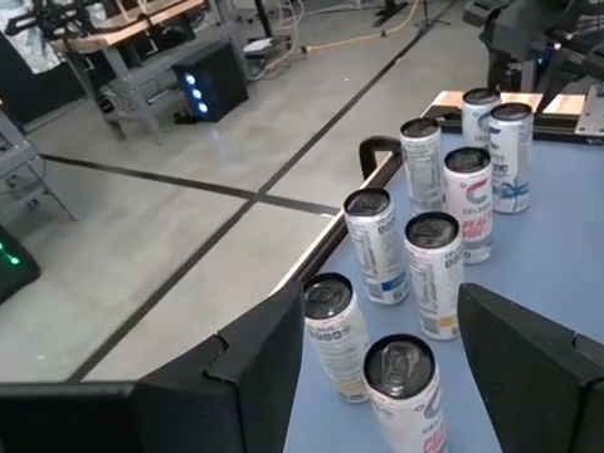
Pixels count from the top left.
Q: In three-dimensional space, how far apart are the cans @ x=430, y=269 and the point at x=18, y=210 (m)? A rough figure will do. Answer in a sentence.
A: The distance separating the cans @ x=430, y=269 and the point at x=18, y=210 is roughly 3.5 meters.
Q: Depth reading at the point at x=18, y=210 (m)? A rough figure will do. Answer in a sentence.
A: Looking through the camera, the point at x=18, y=210 is about 3.1 meters away.
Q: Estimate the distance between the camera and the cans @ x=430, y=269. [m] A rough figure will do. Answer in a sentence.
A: Along the camera's viewing axis, the cans @ x=430, y=269 are 0.4 meters out.
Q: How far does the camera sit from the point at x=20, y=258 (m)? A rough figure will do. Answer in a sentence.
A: The scene depth at the point at x=20, y=258 is 2.3 meters.
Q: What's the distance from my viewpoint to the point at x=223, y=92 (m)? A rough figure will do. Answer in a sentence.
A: From the viewpoint of this photo, the point at x=223, y=92 is 3.4 meters away.
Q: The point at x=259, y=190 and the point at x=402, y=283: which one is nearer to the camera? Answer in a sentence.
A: Of the point at x=259, y=190 and the point at x=402, y=283, nearest the camera position is the point at x=402, y=283.
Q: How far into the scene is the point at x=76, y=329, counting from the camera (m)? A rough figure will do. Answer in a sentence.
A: The z-distance from the camera to the point at x=76, y=329 is 2.0 meters.
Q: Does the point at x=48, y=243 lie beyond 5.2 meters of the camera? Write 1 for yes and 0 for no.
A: 0
